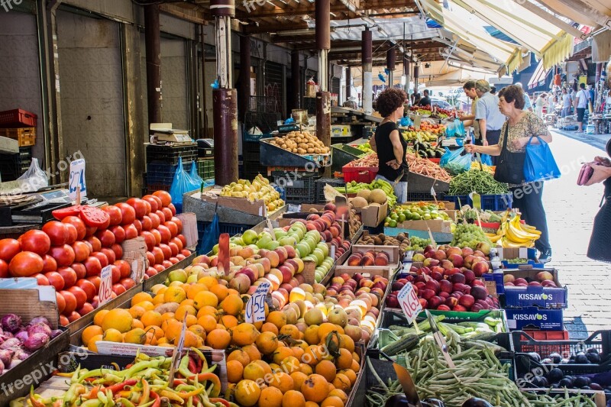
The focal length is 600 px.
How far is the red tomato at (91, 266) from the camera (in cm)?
356.6
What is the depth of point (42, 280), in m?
3.10
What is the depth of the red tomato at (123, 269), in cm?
388.5
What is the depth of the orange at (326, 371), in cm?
266.8
